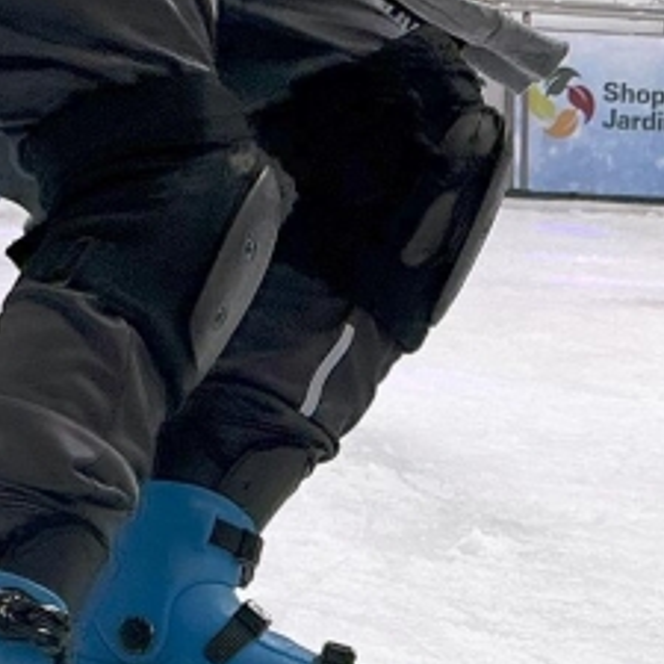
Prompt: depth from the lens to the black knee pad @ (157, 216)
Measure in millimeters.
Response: Depth: 1633 mm.

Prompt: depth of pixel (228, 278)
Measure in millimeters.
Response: Depth: 1662 mm.

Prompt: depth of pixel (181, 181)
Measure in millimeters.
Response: Depth: 1641 mm.

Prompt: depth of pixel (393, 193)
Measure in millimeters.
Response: Depth: 1855 mm.

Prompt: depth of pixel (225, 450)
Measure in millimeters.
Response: Depth: 1852 mm.

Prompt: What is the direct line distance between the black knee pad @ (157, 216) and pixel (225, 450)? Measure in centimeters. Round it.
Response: About 26 cm.

